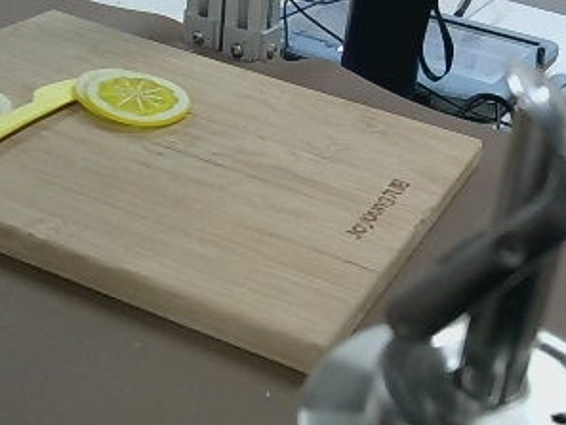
Operator: Would pixel (505,79) be more than 0.7 meters from the camera in this shot?
A. Yes
B. No
Robot: A
Operator: Would pixel (553,35) be more than 2 meters from the camera in this shot?
A. No
B. Yes
Robot: A
Operator: Would pixel (376,96) be more than 0.3 meters from the camera in this shot?
A. No
B. Yes
Robot: B
Operator: Would pixel (486,0) be more than 0.5 meters from the camera in this shot?
A. No
B. Yes
Robot: B
Operator: Would pixel (201,378) be more than 0.23 meters from the camera in this shot?
A. No
B. Yes
Robot: B
Operator: Would pixel (464,42) be more than 2 meters from the camera in this shot?
A. No
B. Yes
Robot: A
Operator: Need depth of pixel (448,101) from the camera.
A. 0.827 meters
B. 1.224 meters
C. 0.559 meters
Robot: A
